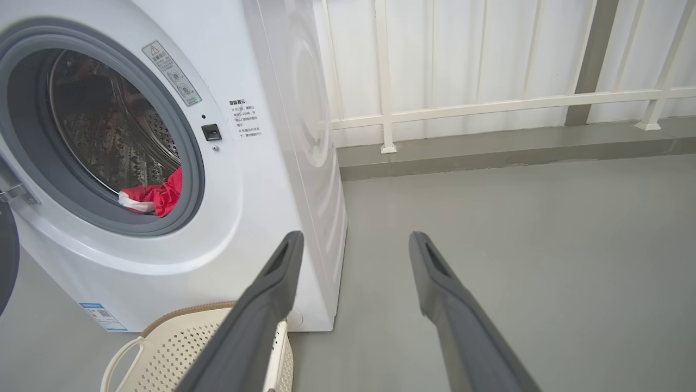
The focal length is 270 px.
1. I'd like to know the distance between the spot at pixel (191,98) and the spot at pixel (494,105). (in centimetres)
113.7 cm
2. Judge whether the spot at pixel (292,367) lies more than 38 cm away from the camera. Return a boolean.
True
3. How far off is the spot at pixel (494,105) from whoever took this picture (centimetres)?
110.1 cm
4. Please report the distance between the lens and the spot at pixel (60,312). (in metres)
0.774 m
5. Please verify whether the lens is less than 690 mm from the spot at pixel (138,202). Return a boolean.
True
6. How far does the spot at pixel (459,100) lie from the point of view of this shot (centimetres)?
116.4 cm
